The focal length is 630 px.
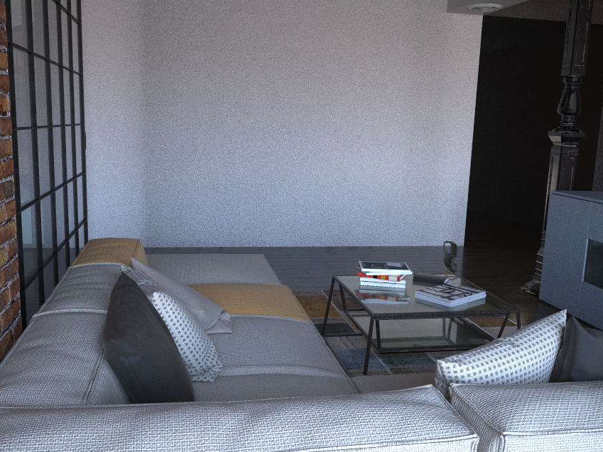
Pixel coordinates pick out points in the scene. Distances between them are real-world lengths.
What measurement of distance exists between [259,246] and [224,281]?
287cm

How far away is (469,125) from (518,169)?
2.31m

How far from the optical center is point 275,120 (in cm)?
627

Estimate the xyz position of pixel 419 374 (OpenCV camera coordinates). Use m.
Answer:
(0.43, 0.55, 2.30)

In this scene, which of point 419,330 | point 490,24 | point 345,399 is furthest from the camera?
point 490,24

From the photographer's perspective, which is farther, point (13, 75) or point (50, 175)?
point (50, 175)

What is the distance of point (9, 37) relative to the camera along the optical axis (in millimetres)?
2819

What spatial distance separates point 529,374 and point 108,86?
518 cm

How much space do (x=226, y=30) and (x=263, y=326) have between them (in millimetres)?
4135

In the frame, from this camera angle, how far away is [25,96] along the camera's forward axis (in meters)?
3.11

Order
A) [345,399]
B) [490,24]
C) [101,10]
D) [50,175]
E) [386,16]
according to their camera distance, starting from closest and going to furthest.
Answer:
1. [345,399]
2. [50,175]
3. [101,10]
4. [386,16]
5. [490,24]

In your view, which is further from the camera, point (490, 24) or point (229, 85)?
point (490, 24)

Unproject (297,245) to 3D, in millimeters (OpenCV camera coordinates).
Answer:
(-44, 200, 6524)

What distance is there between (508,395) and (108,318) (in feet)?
3.66

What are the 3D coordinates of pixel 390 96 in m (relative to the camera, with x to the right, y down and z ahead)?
(0.91, -1.32, 6.45)

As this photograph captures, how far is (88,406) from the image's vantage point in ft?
4.48

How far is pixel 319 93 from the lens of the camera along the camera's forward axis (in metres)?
6.31

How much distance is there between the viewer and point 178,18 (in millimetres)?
5943

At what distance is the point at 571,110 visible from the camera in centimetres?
473

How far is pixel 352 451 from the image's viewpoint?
4.07ft

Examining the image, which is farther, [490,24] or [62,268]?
[490,24]

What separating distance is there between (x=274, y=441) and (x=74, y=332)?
2.75ft

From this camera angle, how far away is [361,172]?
21.4 feet
